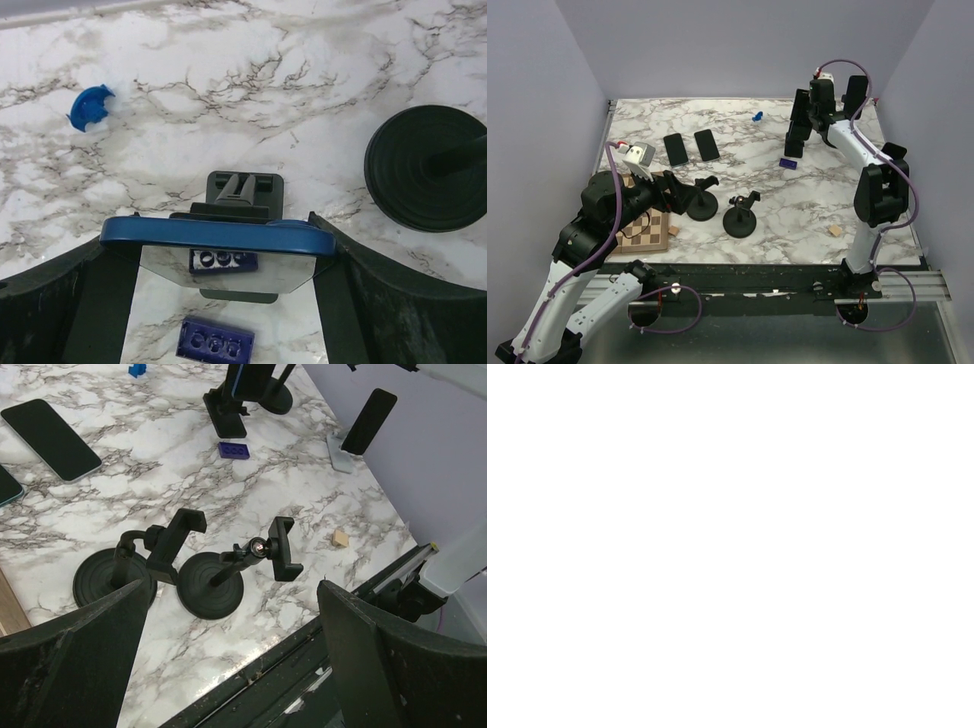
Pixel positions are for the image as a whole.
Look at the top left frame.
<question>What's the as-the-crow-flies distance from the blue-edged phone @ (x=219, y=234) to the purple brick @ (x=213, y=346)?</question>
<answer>22.9 centimetres</answer>
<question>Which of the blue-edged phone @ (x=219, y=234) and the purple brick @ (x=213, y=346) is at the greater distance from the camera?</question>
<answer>the purple brick</answer>
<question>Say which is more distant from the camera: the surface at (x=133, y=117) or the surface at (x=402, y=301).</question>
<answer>the surface at (x=133, y=117)</answer>
